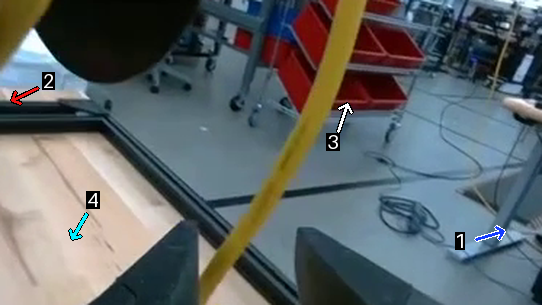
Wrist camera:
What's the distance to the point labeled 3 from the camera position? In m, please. 3.34 metres.
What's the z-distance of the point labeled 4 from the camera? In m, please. 0.42 metres.
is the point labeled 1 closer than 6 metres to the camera Yep.
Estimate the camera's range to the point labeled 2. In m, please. 0.63 metres.
